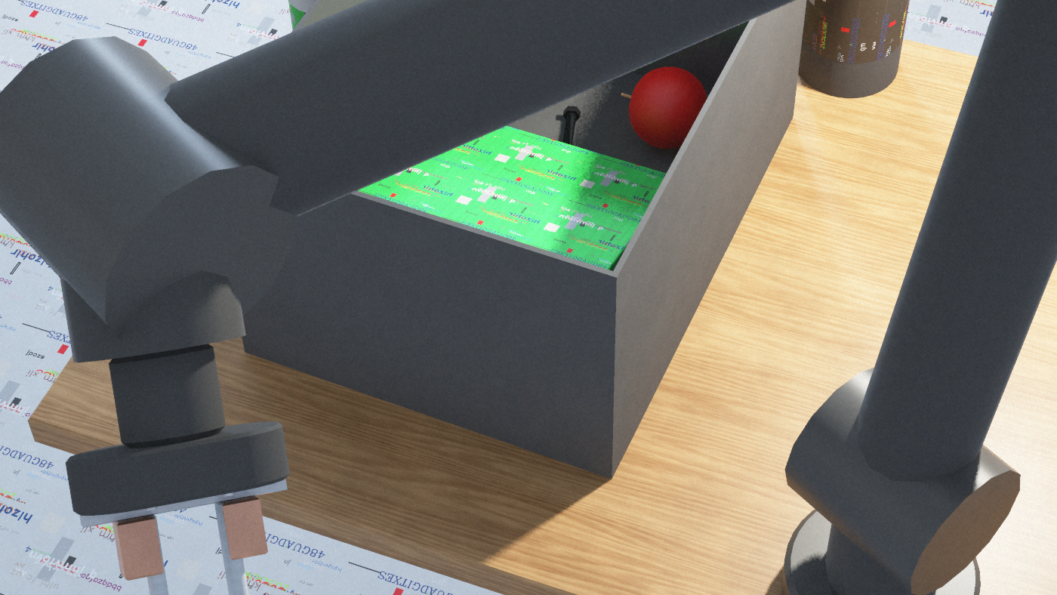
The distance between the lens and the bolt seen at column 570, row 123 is 1.66 m.
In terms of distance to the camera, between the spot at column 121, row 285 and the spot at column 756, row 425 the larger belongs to the spot at column 756, row 425.
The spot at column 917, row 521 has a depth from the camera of 1.21 m.
